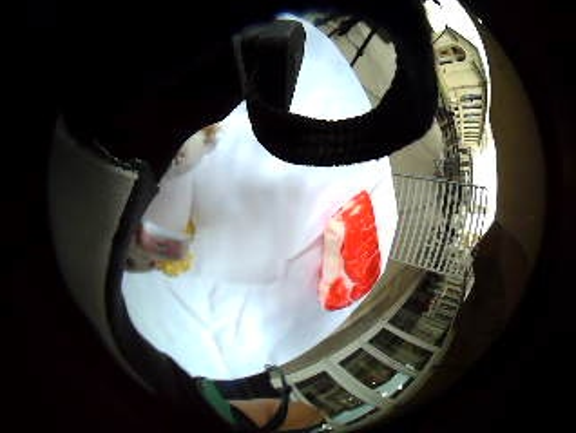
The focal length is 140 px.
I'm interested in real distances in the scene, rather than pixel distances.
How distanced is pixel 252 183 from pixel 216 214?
0.168 feet

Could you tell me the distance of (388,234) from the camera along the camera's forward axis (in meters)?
0.241

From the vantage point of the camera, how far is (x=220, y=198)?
0.443 feet

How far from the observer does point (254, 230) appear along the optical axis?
6.06 inches

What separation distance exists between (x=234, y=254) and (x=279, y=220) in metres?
0.067

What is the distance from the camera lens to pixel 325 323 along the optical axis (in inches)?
8.99

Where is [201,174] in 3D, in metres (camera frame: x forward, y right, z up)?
(0.122, -0.088, 0.041)

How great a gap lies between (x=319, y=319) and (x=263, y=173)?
0.271 metres

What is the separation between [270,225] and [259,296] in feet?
0.329

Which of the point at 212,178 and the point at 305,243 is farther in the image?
the point at 305,243

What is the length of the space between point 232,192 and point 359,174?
0.610ft

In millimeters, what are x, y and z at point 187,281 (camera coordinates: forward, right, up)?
(134, -121, -81)

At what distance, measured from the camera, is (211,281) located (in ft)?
0.473

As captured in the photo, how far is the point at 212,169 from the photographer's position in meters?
0.125

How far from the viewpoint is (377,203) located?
22.0 centimetres

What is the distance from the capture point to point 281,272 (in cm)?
17.6

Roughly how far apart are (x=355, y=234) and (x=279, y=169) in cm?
12.3

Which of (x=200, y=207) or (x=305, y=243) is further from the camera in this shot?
(x=305, y=243)

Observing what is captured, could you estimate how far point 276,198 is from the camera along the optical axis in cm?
15.6

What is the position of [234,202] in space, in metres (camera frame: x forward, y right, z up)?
(0.141, -0.057, 0.015)
